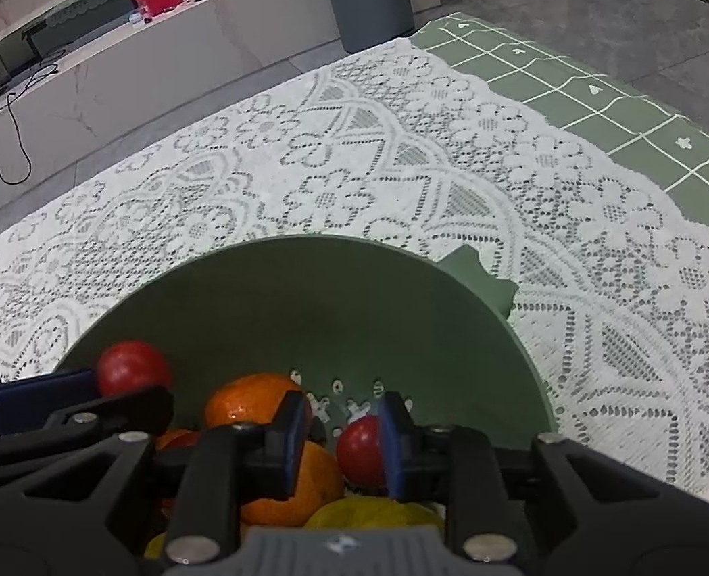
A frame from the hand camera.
A string stretched from point [510, 172] to point [507, 11] would measure 157.0 cm.
The distance from the camera to point [510, 172] comes out to 32.3 cm.
Along the camera's viewing axis, point [130, 201] is 41.4 cm out.
